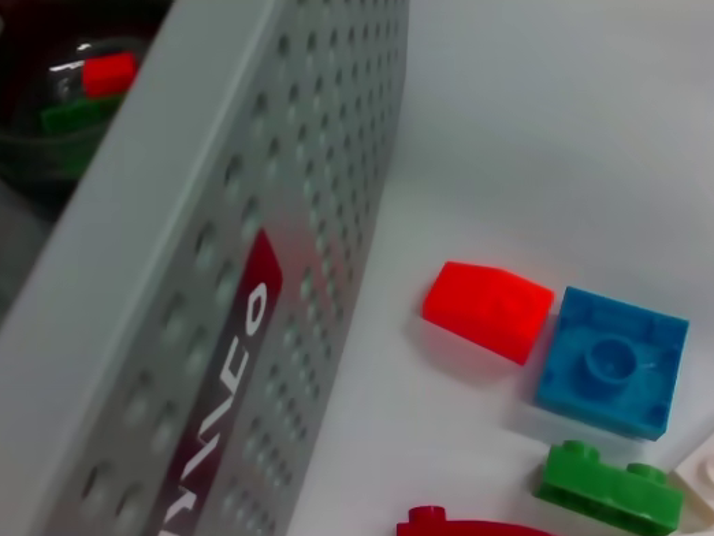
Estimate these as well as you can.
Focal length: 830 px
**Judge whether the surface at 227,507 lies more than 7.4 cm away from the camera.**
yes

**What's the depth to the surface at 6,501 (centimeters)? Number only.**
6.3

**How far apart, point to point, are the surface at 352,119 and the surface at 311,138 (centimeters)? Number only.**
3.4

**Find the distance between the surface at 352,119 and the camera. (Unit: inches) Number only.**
6.8

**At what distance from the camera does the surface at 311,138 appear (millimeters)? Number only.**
140

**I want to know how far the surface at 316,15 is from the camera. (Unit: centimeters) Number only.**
12.9

